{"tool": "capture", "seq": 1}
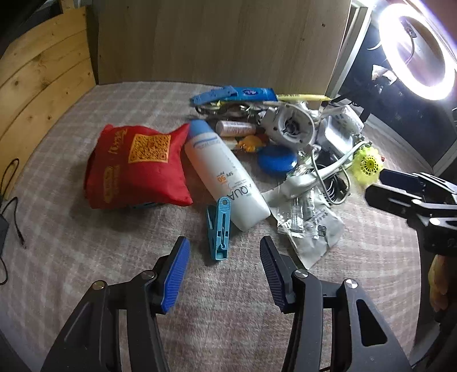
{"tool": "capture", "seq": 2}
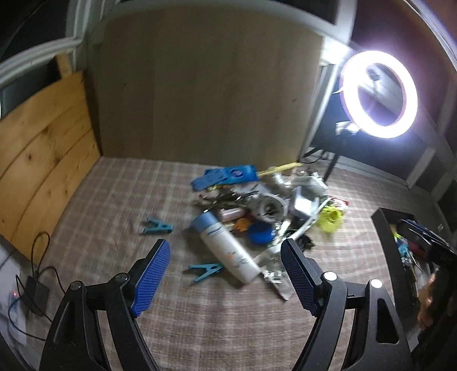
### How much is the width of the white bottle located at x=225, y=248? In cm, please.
4.7 cm

